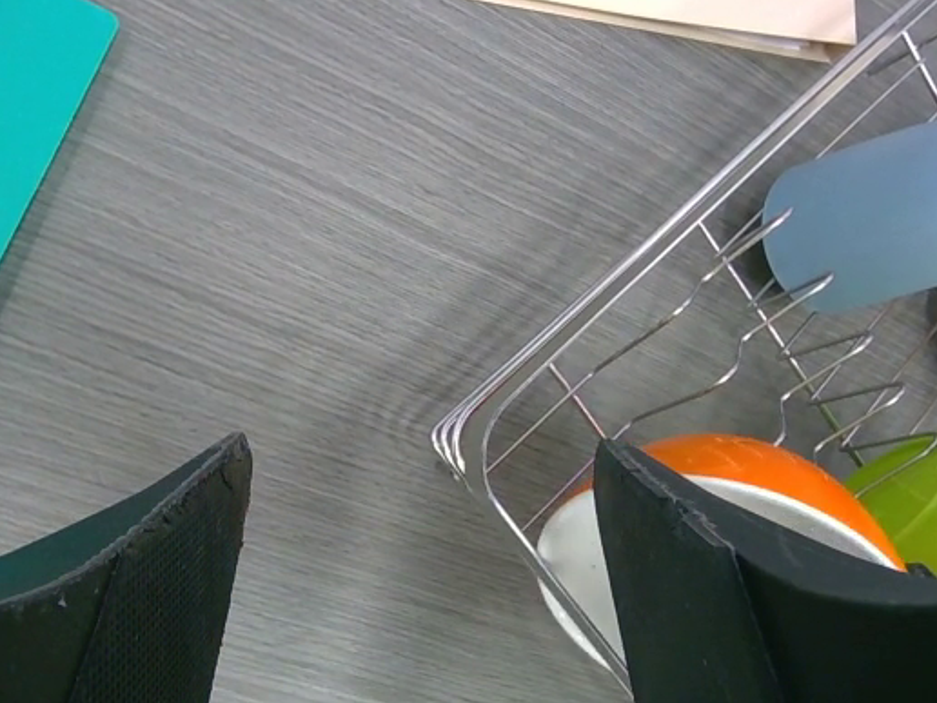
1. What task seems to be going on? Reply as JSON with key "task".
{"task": "loading or unloading a dish rack"}
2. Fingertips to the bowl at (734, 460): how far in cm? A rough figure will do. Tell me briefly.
Approximately 10 cm.
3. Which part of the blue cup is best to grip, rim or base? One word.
Rim
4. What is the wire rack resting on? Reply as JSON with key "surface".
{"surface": "grey wood-grain tabletop"}
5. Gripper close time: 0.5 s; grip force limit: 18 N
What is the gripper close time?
0.5 s
